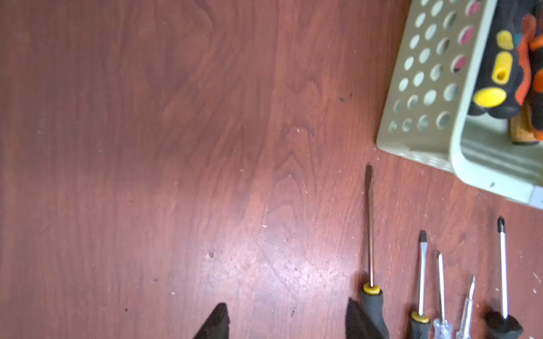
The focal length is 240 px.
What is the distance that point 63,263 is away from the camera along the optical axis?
0.172 m

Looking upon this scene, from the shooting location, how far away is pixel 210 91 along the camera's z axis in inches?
6.89

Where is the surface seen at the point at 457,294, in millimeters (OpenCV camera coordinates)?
(187, 118, 230)

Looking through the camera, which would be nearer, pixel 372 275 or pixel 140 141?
pixel 140 141

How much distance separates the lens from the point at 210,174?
18.1cm

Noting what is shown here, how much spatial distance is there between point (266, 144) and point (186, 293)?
0.120 metres

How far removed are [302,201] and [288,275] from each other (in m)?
0.059

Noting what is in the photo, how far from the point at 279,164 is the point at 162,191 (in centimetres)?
8.5

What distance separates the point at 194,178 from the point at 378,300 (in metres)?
0.176

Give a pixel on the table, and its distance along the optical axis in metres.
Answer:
(98, 137), 0.167 metres

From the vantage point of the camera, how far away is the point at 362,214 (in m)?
0.204

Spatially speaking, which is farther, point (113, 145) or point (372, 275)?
point (372, 275)

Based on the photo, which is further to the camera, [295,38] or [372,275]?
[372,275]

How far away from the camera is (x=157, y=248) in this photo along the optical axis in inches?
7.10

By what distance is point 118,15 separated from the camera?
16.2 centimetres

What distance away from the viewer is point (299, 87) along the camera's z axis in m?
0.184

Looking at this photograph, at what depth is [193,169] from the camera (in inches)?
7.03

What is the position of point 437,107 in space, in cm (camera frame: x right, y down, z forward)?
(9.4, -3.3, 13.0)
